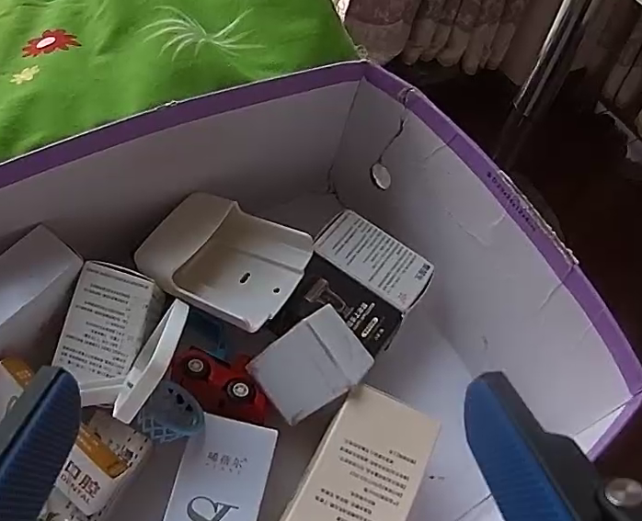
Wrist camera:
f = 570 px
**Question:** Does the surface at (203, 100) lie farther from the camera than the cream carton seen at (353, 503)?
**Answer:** Yes

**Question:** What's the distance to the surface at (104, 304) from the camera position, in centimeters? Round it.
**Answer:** About 26 cm.

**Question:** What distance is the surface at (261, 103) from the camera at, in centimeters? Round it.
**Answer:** 30 cm or so.

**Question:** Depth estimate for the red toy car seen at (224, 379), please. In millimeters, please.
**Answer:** Approximately 277 mm.

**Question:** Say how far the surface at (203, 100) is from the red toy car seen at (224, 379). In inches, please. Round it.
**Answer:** Close to 6 in.

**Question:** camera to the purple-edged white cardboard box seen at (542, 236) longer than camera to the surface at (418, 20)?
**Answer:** No

